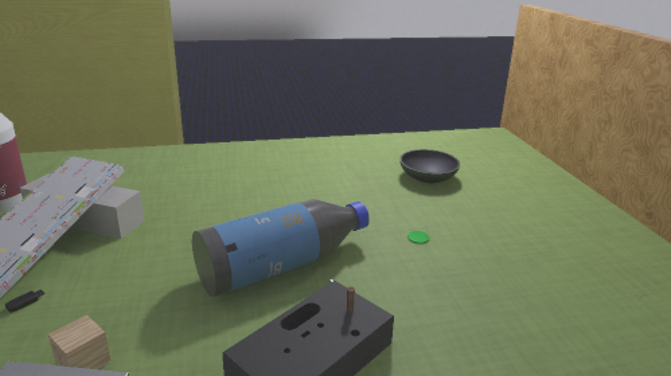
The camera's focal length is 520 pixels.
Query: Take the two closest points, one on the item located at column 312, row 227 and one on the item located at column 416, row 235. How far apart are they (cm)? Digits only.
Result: 5
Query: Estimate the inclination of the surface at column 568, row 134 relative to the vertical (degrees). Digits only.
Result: 0
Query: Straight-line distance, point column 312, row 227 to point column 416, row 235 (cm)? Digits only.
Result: 14
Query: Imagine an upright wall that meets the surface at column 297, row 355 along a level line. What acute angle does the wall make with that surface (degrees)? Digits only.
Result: 89
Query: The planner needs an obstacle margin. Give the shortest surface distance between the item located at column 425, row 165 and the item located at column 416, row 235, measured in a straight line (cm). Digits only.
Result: 11
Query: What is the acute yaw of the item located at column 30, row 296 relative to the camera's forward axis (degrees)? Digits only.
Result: 38
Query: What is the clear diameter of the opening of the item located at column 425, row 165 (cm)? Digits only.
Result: 8
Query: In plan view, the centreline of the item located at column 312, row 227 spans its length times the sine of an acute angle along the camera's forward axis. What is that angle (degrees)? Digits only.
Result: 33
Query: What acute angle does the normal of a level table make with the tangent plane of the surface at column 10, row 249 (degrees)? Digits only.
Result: 75
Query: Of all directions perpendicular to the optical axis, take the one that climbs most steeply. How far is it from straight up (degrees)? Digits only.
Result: 27
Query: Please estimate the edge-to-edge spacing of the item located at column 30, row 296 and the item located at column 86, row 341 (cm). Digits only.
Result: 9
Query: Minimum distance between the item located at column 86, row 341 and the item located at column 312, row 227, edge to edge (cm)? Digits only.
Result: 9
